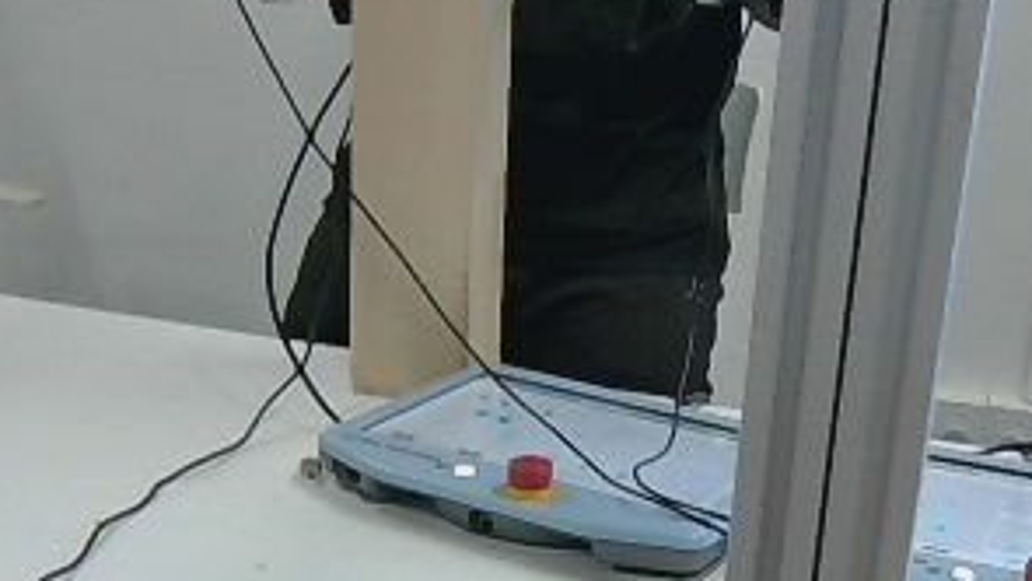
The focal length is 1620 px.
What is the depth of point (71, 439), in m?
1.126
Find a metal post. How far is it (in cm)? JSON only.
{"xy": [855, 166], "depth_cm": 48.6}
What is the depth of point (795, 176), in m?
0.493
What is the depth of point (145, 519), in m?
1.016
